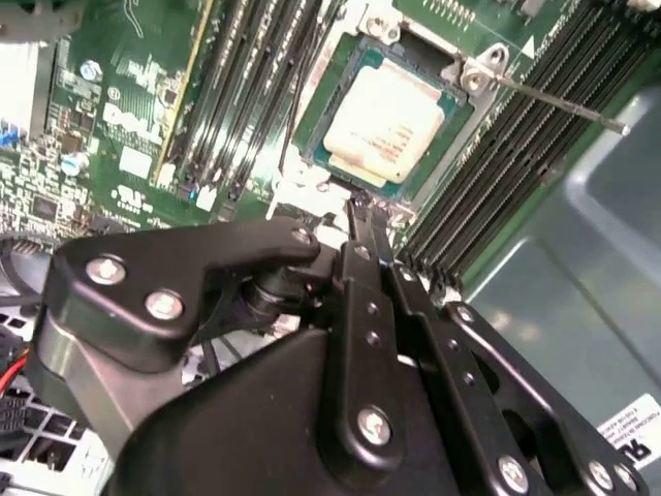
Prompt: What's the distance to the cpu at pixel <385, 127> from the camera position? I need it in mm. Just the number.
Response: 176

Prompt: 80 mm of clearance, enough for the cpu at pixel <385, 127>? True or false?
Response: true

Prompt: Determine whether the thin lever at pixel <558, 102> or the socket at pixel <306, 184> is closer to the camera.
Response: thin lever

